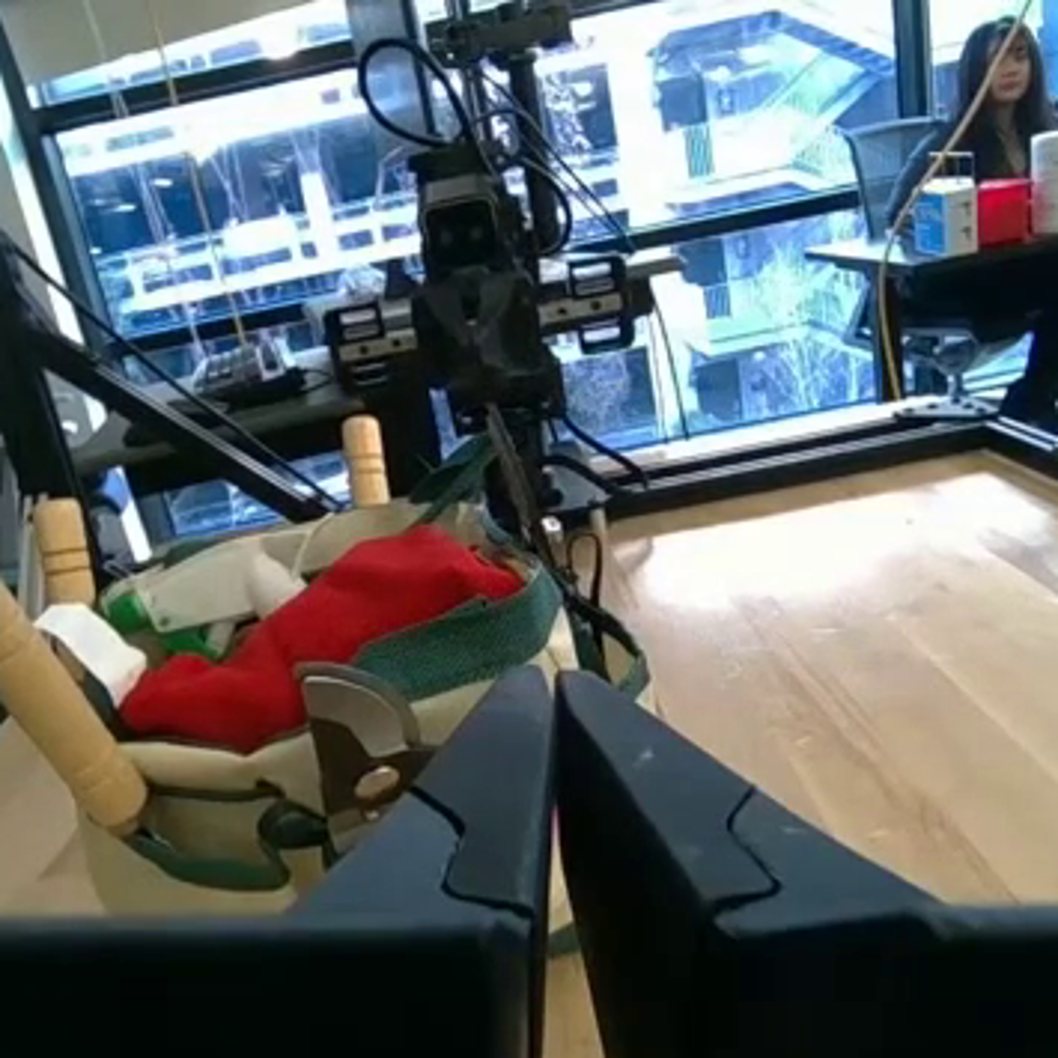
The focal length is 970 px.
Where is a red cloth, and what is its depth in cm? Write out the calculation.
Location: (409, 576)
Endpoints: (165, 734), (469, 551)
Apparent span = sqrt((469 - 165)^2 + (734 - 551)^2) = 355 px
Real span ≈ 10.8 cm
Distance = focal length * real span / apparent span = 970 * 10.8 / 355 = 29.5 cm
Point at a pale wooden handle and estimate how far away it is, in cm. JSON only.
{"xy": [58, 511], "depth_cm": 35.9}
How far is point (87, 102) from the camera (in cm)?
362.0
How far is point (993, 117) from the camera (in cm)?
242.8
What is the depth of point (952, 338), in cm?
262.8
